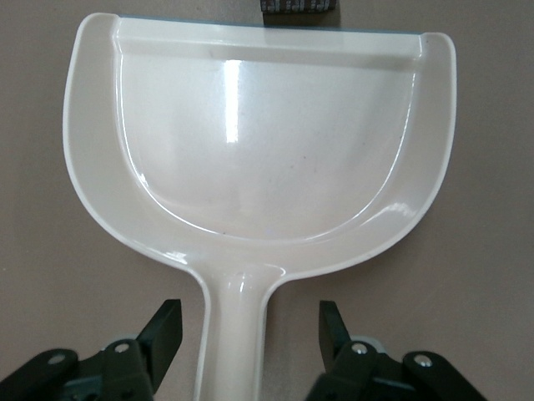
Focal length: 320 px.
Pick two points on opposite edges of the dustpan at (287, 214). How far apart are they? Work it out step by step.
Actual span: about 17.0 cm
Edge pixels: (83, 203), (417, 222)
Span in pixels = sqrt((417 - 83)^2 + (222 - 203)^2) = 335 px
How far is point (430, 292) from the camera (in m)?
0.218
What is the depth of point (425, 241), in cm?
21.9
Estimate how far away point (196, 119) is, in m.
0.220
